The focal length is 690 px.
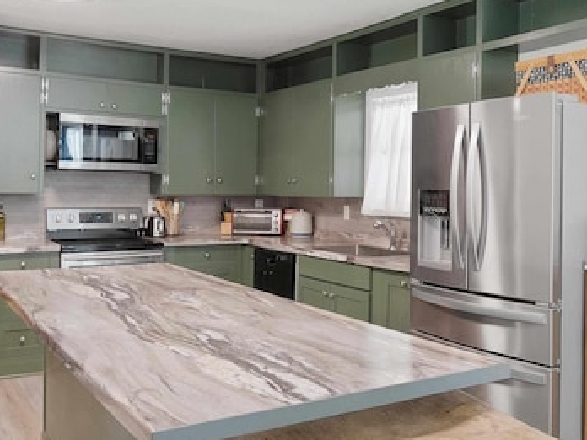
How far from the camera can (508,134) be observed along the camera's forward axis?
3029 millimetres

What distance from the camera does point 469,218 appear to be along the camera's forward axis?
322 centimetres

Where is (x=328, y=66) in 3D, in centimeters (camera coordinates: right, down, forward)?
(29, -128, 572)

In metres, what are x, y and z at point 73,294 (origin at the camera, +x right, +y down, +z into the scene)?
(-0.79, 0.27, 2.57)

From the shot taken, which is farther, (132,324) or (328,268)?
(328,268)

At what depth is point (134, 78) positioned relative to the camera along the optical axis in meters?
5.79

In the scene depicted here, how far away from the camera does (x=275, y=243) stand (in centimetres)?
522

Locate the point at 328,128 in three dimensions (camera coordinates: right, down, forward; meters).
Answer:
(0.26, -0.68, 5.12)

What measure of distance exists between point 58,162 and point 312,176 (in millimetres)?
1879

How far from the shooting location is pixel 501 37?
12.5 feet

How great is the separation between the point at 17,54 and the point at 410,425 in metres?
4.82

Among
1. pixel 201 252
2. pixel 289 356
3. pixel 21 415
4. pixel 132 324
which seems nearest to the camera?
pixel 289 356

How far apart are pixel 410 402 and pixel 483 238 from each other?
1.65 m

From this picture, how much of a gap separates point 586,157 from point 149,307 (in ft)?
6.32

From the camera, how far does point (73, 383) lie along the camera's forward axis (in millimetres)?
2919

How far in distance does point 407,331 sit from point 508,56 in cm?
167

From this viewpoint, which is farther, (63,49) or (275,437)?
(63,49)

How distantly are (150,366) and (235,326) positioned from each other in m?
0.48

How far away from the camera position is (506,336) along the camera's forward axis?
3.08 m

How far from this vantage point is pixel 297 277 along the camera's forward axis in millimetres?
4855

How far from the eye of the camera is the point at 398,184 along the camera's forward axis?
460 centimetres

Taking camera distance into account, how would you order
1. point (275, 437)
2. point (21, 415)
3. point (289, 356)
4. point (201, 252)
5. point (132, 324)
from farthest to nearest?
1. point (201, 252)
2. point (21, 415)
3. point (132, 324)
4. point (289, 356)
5. point (275, 437)

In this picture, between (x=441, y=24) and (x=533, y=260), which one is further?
(x=441, y=24)
